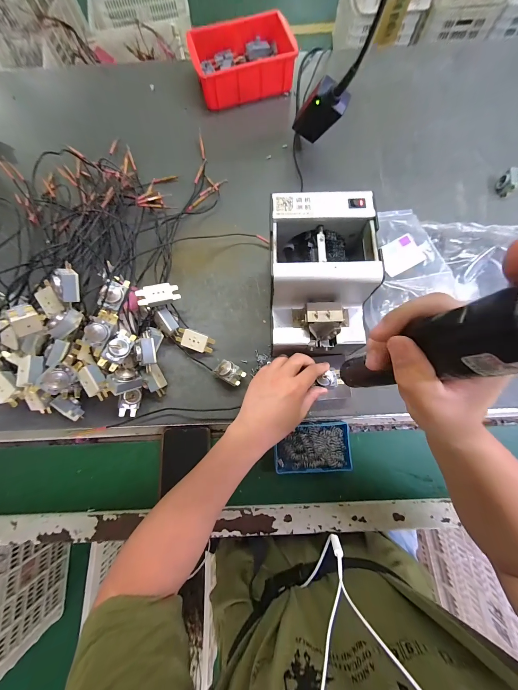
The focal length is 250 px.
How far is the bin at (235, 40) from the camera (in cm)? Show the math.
Edges: (194, 69), (297, 43)
Real size ~ 22.2 cm
Size in the image = sqrt((297 - 194)**2 + (69 - 43)**2) = 106 px
Distance = focal length * real size / size in the image = 250 * 22.2 / 106 = 52.4 cm
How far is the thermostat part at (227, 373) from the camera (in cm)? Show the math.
Edges: (218, 364), (242, 381)
Real size ~ 4.6 cm
Size in the image = sqrt((242 - 218)**2 + (381 - 364)**2) = 29 px
Distance = focal length * real size / size in the image = 250 * 4.6 / 29 = 39.7 cm
